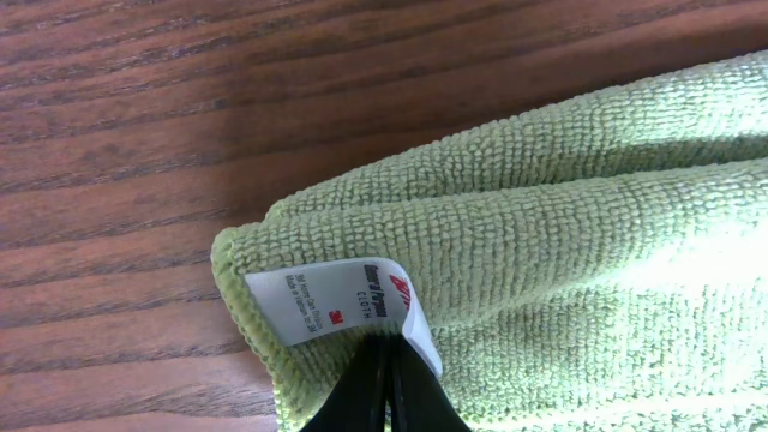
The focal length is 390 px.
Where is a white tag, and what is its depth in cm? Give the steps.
Location: (324, 298)
Edges: (247, 283), (424, 320)
Span in the image = √((424 - 247)² + (320 - 283)²) = 181 px
Actual span ≈ 3.6 cm
Distance from the camera = focal length × actual span / span in the image = 390 × 3.6 / 181 = 7.8 cm
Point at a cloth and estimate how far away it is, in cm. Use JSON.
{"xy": [569, 222], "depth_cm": 7.4}
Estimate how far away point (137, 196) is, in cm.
9.1
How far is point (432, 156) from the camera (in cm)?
8.0
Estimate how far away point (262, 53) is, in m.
0.084
